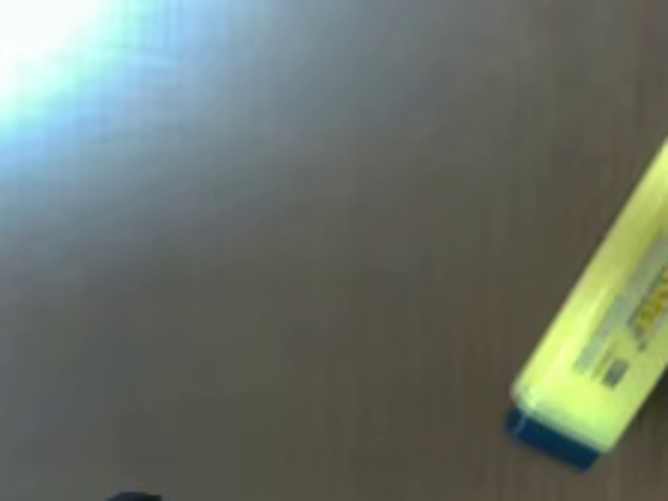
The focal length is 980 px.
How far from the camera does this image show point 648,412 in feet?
0.710

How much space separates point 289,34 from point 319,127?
2.0cm

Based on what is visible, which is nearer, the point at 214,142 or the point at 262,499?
the point at 214,142

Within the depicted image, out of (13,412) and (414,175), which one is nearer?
(414,175)

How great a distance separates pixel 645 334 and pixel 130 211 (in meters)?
0.113

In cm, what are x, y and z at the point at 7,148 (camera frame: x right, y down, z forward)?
(-6.9, -2.2, 21.9)

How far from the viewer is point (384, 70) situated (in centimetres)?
20.1

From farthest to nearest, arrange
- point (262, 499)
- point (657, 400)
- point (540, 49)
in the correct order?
1. point (262, 499)
2. point (657, 400)
3. point (540, 49)

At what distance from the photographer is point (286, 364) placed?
226 millimetres

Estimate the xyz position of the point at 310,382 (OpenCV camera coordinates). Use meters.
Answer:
(-0.005, 0.030, 0.227)

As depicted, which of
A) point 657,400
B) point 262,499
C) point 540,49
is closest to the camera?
point 540,49

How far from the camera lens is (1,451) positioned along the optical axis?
24.5cm

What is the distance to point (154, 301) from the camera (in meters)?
0.226

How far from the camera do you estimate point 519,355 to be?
21.6cm

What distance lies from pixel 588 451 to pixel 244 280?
84 millimetres

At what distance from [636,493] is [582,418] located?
32 mm

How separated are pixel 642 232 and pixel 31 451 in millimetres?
151

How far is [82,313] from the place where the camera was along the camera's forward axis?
0.753ft

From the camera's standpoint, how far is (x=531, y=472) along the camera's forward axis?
0.226m

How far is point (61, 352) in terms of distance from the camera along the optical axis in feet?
0.766

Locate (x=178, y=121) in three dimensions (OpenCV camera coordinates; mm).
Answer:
(-32, -27, 211)
